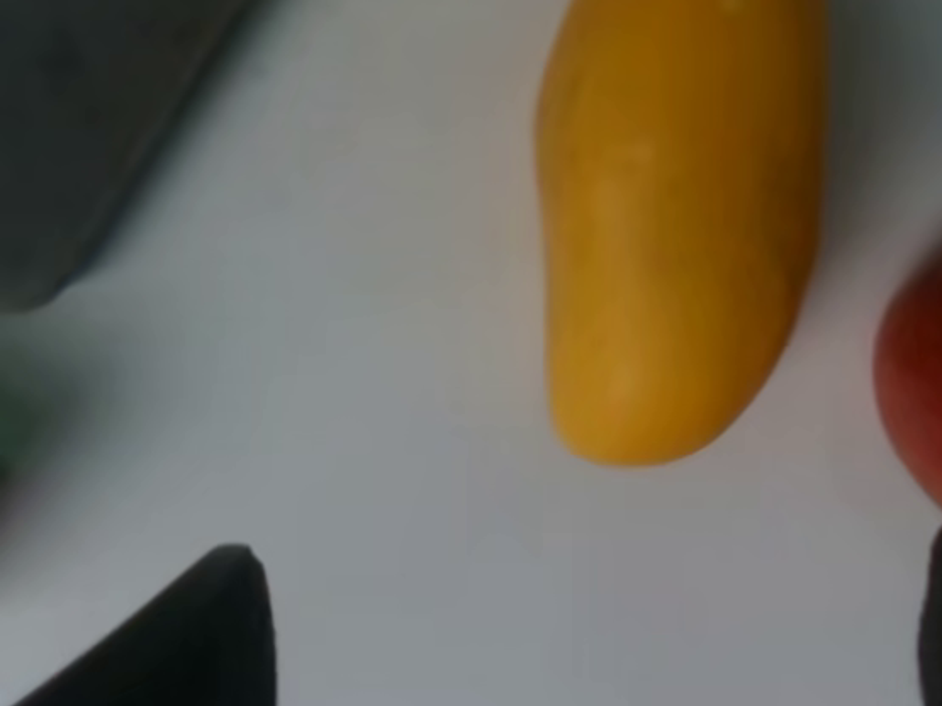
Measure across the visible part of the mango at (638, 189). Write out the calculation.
Actual size ~ 6.3 cm
Opposite edges: (538, 189), (822, 189)
Apparent size = 822 - 538 = 284 px
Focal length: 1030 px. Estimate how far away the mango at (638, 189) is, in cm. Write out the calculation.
Depth = focal length * actual size / apparent size = 1030 * 6.3 / 284 = 22.8 cm
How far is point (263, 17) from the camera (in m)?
0.236
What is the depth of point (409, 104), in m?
0.248
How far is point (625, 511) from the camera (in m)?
0.278
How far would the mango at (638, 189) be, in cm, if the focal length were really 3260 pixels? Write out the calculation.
Depth = focal length * actual size / apparent size = 3260 * 6.3 / 284 = 72.3 cm
